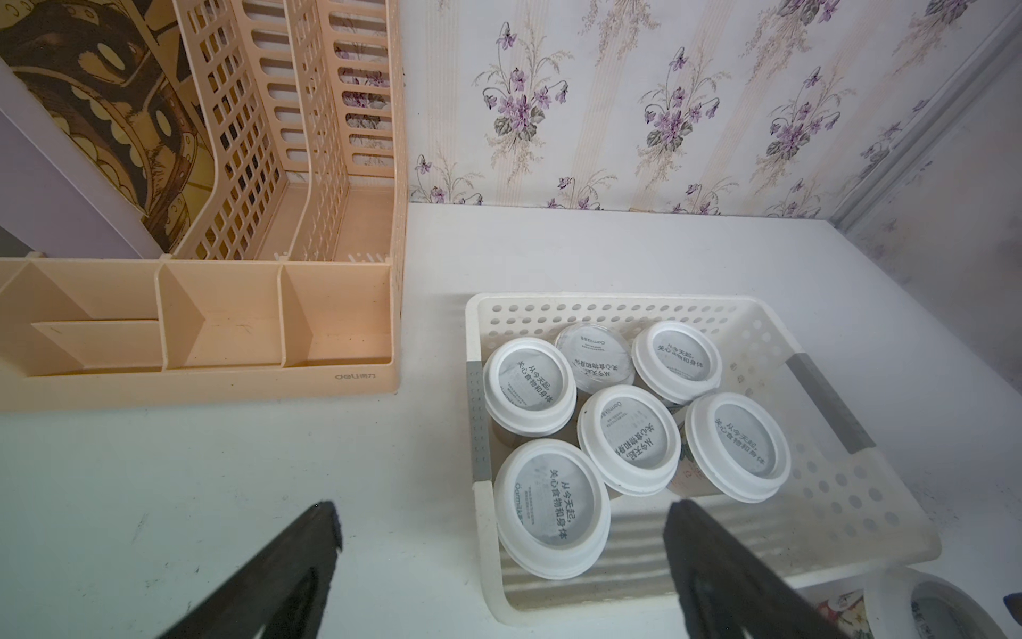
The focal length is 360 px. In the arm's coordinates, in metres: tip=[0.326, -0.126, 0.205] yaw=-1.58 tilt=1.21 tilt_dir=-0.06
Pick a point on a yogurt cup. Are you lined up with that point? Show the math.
Yogurt cup: pixel (551, 502)
Going straight down, the gripper lands at: (460, 605)
Gap right in the picture ≈ 0.048 m
Gap up in the picture ≈ 0.041 m
Picture right, in the arm's axes = (cos(yaw), sin(yaw)) = (cos(-1.58), sin(-1.58)) = (-0.009, -1.000)
Picture up, in the arm's axes = (-sin(yaw), cos(yaw)) = (1.000, -0.009)
Move = gap right × picture right + gap up × picture up = 0.048 × (-0.009, -1.000) + 0.041 × (1.000, -0.009) = (0.041, -0.048) m
New position = tip + move = (0.326, -0.126) + (0.041, -0.048) = (0.367, -0.174) m
Distance to move = √(0.041² + (-0.048)²) = 0.063 m
Lined up (within 0.02 m)? 0.063 ≥ 0.02, so no
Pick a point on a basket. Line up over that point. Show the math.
Basket: pixel (842, 524)
Going straight down, the gripper lands at: (460, 605)
Gap right in the picture ≈ 0.285 m
Gap up in the picture ≈ 0.047 m
Picture right, in the arm's axes = (cos(yaw), sin(yaw)) = (cos(-1.58), sin(-1.58)) = (-0.009, -1.000)
Picture up, in the arm's axes = (-sin(yaw), cos(yaw)) = (1.000, -0.009)
Move = gap right × picture right + gap up × picture up = 0.285 × (-0.009, -1.000) + 0.047 × (1.000, -0.009) = (0.044, -0.285) m
New position = tip + move = (0.326, -0.126) + (0.044, -0.285) = (0.370, -0.411) m
Distance to move = √(0.044² + (-0.285)²) = 0.288 m
Lined up before the move (within 0.02 m)? 0.288 ≥ 0.02, so no
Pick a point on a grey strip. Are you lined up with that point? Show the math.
Grey strip: pixel (846, 427)
Going straight down, the gripper lands at: (460, 605)
Gap right in the picture ≈ 0.281 m
Gap up in the picture ≈ 0.099 m
Picture right, in the arm's axes = (cos(yaw), sin(yaw)) = (cos(-1.58), sin(-1.58)) = (-0.009, -1.000)
Picture up, in the arm's axes = (-sin(yaw), cos(yaw)) = (1.000, -0.009)
Move = gap right × picture right + gap up × picture up = 0.281 × (-0.009, -1.000) + 0.099 × (1.000, -0.009) = (0.096, -0.282) m
New position = tip + move = (0.326, -0.126) + (0.096, -0.282) = (0.422, -0.408) m
Distance to move = √(0.096² + (-0.282)²) = 0.298 m
Lined up (within 0.02 m)? 0.298 ≥ 0.02, so no
